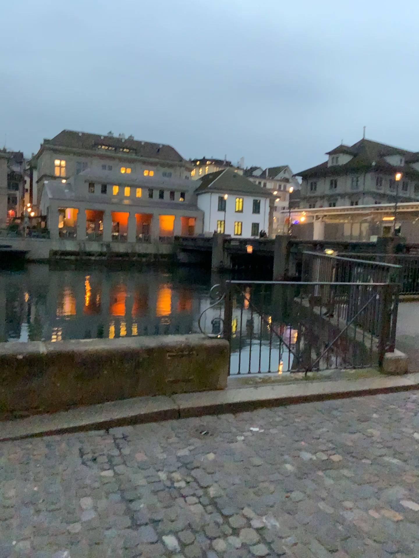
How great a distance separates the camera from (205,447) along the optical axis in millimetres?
3266

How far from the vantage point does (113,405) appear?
392 cm

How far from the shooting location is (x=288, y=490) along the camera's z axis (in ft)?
8.76

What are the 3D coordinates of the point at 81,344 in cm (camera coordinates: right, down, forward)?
(-108, 61, 391)

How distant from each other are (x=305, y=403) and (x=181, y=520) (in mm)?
2207

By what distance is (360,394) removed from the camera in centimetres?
461

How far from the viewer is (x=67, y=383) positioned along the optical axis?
3906mm

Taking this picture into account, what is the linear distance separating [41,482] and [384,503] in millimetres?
1956

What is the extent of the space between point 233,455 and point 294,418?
920 mm

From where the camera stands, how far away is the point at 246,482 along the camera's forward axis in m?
2.76

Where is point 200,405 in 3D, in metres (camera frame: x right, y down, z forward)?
(-0.07, 1.18, 4.09)

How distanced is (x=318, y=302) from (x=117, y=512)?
3.20m

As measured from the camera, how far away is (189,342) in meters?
4.30

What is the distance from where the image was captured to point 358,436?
3523mm

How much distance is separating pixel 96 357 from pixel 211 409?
1.11 metres

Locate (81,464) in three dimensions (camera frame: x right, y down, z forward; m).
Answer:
(-0.82, 1.22, 2.95)

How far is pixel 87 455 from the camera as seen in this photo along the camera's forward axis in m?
3.07
